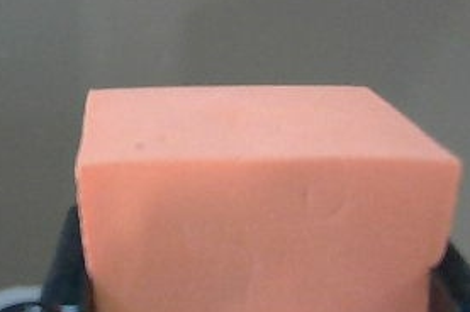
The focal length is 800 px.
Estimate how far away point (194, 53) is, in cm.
23.9
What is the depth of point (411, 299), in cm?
12.9
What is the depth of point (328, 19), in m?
0.24
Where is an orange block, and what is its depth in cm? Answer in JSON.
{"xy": [267, 226], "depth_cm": 12.4}
